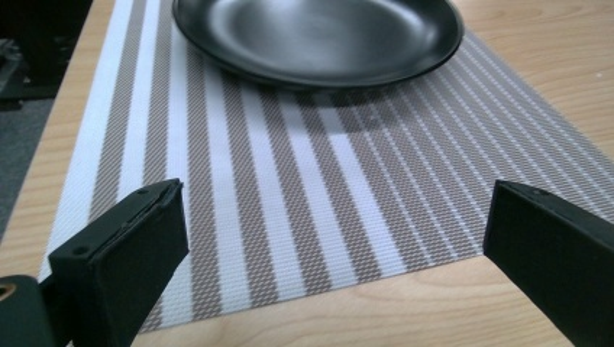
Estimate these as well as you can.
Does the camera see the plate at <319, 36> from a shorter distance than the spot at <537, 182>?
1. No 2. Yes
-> 1
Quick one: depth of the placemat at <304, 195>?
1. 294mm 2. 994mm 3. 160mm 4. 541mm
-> 3
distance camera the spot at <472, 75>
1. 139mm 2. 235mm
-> 2
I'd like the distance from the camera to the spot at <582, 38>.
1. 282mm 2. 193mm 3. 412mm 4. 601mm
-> 1
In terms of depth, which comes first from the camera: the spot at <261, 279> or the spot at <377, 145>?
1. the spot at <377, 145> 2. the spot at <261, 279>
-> 2
